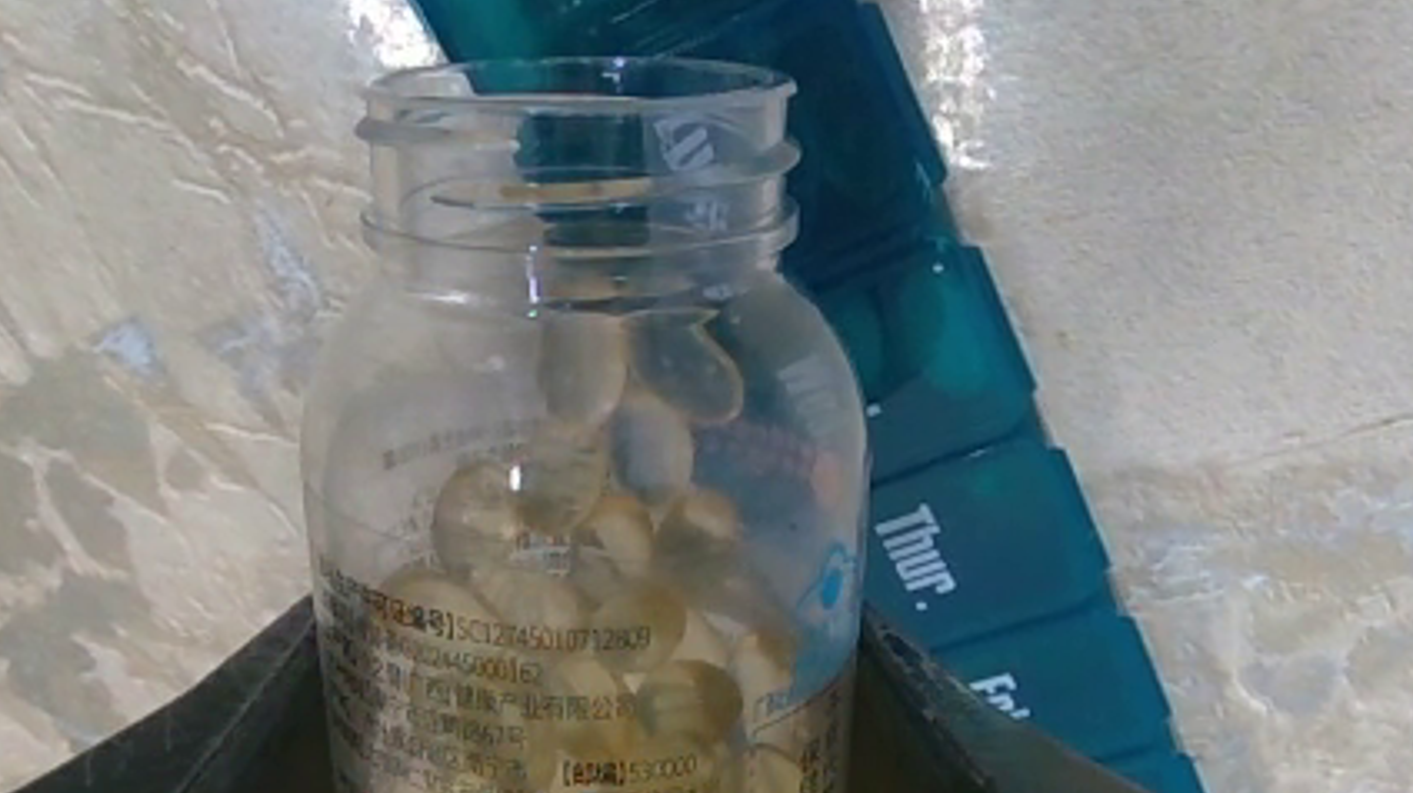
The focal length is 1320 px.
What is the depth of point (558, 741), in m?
0.103
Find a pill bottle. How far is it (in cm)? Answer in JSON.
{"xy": [588, 424], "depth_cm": 10.0}
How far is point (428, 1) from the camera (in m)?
0.128
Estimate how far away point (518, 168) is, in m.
0.096
